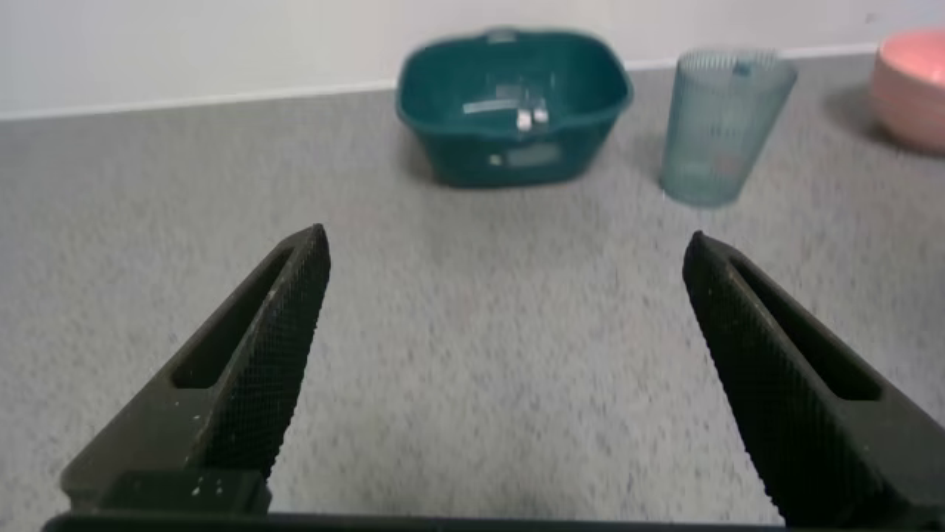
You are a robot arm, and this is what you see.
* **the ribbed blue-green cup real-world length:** 13.2 centimetres
